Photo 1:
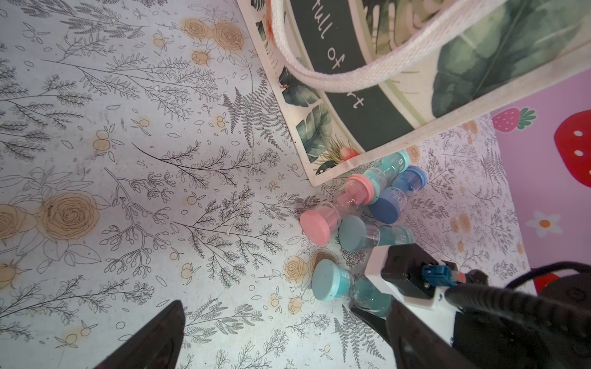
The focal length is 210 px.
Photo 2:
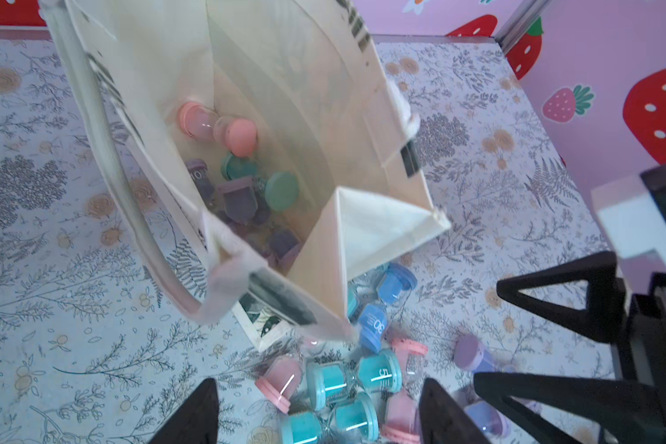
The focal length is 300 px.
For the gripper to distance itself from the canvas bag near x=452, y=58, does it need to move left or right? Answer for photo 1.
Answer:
Left.
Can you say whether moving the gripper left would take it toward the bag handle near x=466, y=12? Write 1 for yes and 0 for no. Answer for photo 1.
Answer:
0
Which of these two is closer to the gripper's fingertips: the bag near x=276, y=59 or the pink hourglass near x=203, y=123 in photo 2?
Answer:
The bag.
